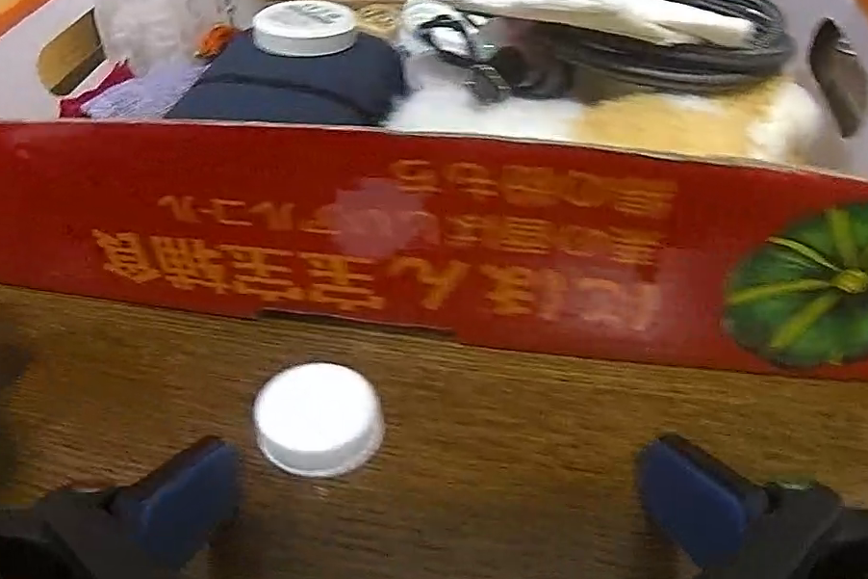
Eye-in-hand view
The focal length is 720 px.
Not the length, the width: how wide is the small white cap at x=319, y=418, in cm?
approximately 3.1 cm
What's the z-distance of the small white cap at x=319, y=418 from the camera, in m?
approximately 0.159 m
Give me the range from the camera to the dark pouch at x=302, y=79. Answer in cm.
approximately 24.1 cm
